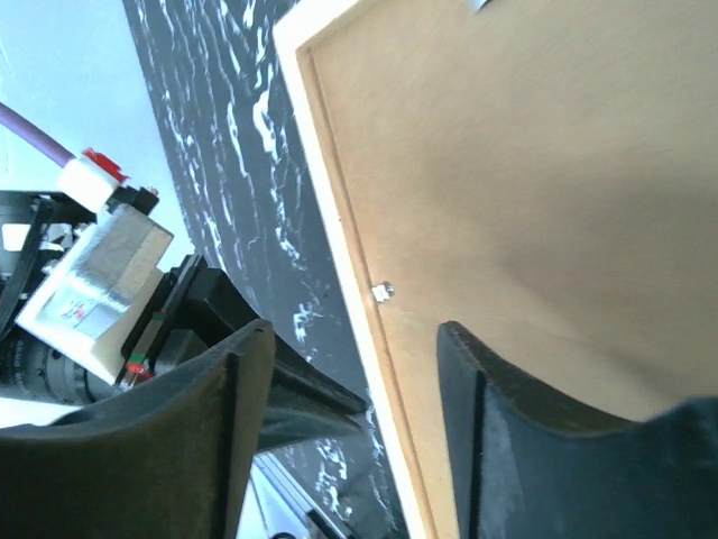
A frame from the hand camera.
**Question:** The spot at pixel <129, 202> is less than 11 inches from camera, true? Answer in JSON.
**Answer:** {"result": true}

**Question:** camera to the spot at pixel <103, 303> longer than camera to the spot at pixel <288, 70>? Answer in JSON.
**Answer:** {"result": false}

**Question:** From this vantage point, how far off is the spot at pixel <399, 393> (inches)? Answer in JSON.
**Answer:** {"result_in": 10.2}

